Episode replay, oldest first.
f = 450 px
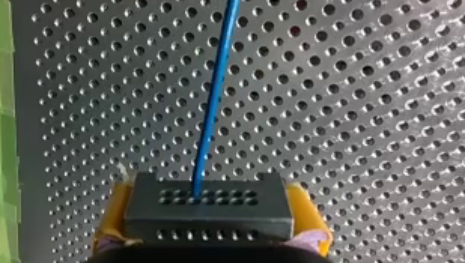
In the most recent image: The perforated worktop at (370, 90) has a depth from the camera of 36.3 centimeters.
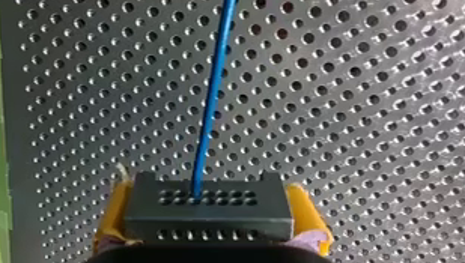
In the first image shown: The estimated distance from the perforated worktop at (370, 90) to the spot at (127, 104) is 20.6 centimeters.
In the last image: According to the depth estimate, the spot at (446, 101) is 36.2 centimeters from the camera.
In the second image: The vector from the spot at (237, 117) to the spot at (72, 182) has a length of 18.8 centimeters.
